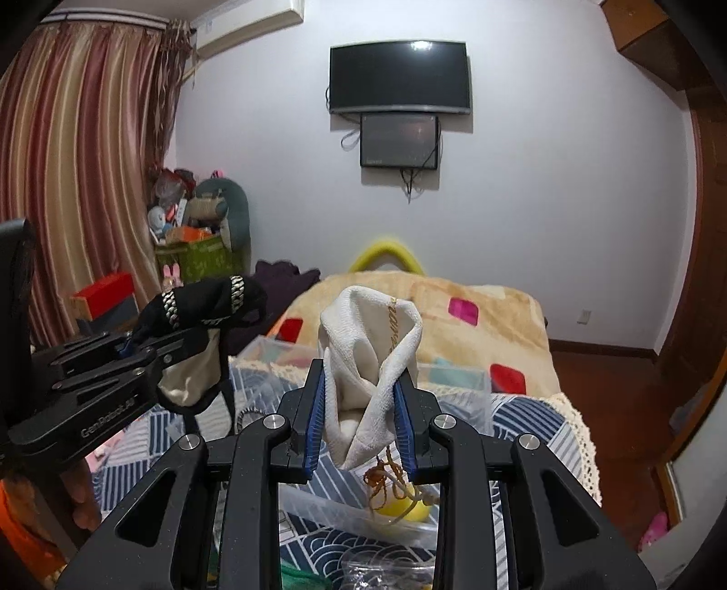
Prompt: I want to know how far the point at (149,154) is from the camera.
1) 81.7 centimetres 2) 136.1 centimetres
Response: 2) 136.1 centimetres

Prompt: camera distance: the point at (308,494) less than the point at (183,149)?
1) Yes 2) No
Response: 1) Yes

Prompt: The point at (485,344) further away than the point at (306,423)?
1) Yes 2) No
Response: 1) Yes

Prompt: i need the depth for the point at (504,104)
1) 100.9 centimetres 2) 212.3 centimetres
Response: 1) 100.9 centimetres

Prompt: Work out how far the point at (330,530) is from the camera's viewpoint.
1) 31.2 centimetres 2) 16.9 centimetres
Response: 2) 16.9 centimetres

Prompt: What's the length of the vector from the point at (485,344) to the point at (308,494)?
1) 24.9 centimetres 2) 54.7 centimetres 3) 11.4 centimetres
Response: 2) 54.7 centimetres

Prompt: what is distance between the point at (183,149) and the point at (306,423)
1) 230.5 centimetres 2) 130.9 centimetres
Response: 1) 230.5 centimetres

